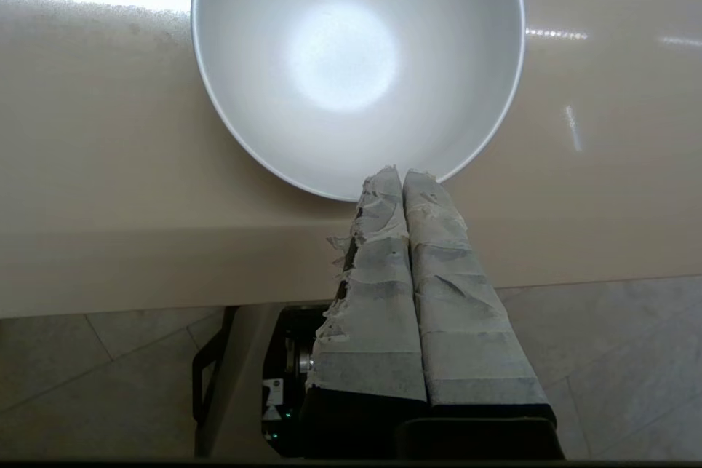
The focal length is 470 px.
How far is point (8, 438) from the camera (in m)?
1.062
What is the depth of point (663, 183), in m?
0.285
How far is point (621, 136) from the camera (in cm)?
27.0
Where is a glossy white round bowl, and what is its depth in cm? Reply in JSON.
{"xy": [359, 38], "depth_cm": 20.8}
